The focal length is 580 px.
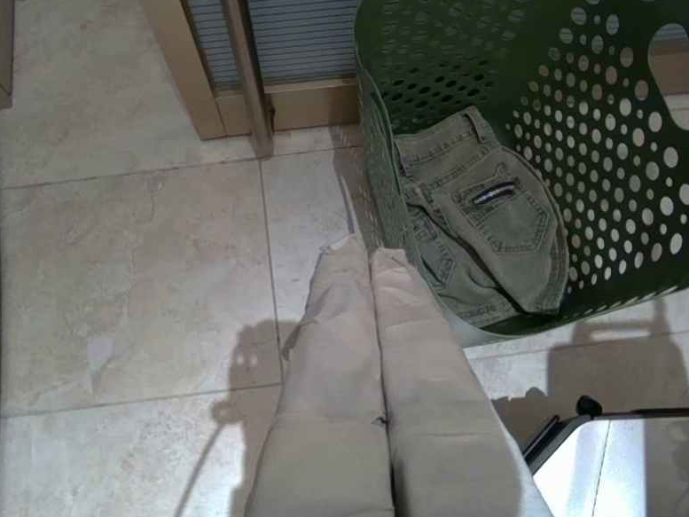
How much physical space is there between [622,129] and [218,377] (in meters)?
0.569

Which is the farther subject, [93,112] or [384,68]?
[93,112]

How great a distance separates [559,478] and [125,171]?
70.6cm

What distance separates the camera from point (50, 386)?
0.763 metres

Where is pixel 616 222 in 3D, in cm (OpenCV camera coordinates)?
(30.3, -4.0, 66.2)

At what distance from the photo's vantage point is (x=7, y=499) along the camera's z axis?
2.358 ft

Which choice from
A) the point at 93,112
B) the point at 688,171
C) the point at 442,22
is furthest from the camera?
the point at 93,112

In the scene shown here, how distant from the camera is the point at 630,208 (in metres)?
0.635

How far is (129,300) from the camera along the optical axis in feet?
2.625

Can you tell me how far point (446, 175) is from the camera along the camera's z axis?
0.783 metres

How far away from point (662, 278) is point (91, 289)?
0.709m

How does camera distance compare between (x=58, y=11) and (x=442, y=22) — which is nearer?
(x=442, y=22)

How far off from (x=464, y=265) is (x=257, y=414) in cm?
33.5

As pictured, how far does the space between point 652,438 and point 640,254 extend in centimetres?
20.4

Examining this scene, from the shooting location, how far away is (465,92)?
0.800 metres

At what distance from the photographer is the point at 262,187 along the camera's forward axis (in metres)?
0.852

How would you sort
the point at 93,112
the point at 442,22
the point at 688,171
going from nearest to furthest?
the point at 688,171, the point at 442,22, the point at 93,112

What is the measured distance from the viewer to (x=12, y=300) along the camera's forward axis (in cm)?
79.6

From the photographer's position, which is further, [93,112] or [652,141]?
[93,112]

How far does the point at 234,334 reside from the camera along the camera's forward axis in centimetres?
78.6

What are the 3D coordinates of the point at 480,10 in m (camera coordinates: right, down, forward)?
(0.153, -0.283, 0.681)

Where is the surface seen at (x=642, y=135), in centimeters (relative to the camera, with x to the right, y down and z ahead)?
(30.0, -12.4, 60.4)

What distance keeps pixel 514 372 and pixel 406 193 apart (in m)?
0.287
